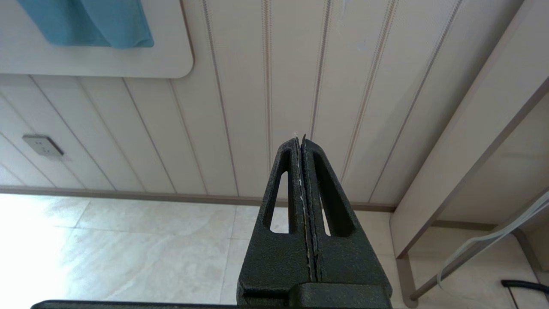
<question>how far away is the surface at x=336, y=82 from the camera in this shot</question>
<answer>Roughly 74.8 cm.</answer>
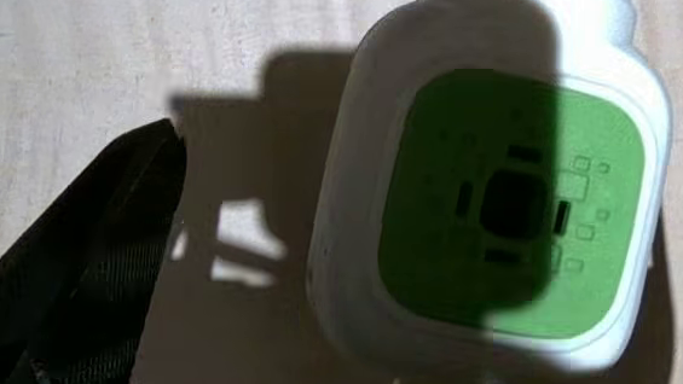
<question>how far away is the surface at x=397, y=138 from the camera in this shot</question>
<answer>Roughly 11.3 cm.</answer>
